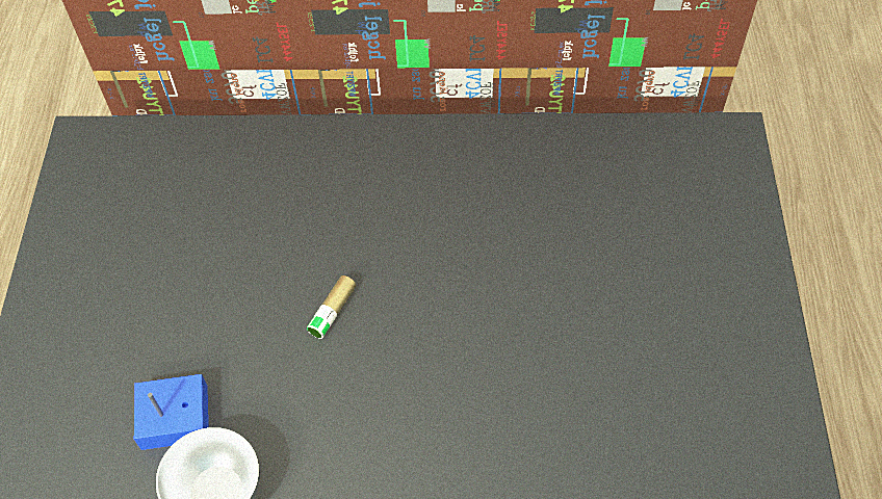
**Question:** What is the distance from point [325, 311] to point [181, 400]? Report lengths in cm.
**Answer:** 15.7

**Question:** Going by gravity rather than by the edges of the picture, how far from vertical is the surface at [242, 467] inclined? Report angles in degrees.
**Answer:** 46

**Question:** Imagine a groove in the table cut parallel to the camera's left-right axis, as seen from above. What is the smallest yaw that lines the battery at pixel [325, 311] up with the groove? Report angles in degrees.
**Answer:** 63

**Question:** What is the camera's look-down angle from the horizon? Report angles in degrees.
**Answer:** 57

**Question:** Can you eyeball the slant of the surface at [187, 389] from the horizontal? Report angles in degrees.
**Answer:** 0

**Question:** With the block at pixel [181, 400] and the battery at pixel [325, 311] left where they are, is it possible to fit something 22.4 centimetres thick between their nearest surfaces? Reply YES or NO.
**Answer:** NO

